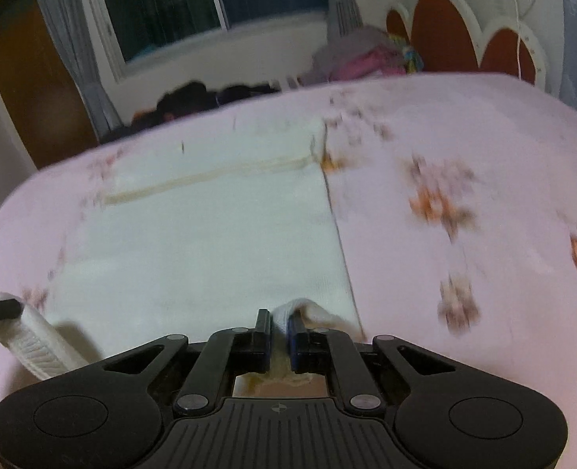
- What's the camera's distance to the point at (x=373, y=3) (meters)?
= 1.582
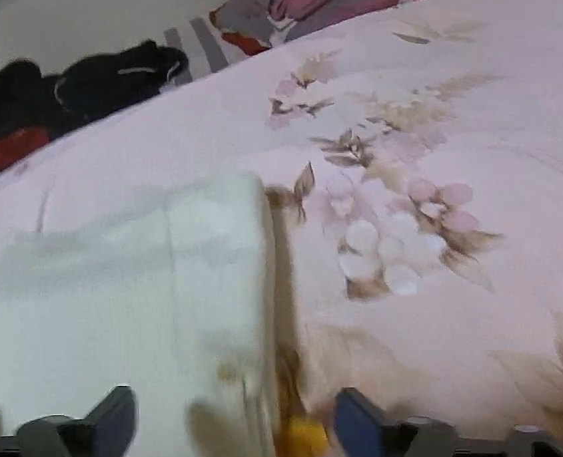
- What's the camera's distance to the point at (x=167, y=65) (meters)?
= 1.317
